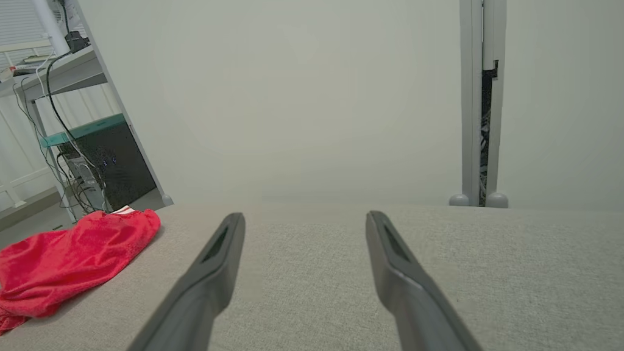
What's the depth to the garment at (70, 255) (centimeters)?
around 38.7 cm
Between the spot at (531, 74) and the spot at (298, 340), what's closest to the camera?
the spot at (298, 340)
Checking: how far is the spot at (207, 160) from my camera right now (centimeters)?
around 90.7 cm
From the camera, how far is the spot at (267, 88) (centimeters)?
around 72.5 cm
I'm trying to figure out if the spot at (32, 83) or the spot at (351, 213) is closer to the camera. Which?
the spot at (351, 213)
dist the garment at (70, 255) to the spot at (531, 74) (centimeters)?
around 76.6 cm
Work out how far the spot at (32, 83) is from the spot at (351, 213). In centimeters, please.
around 146.1 cm
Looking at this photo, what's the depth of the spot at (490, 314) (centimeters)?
around 21.8 cm
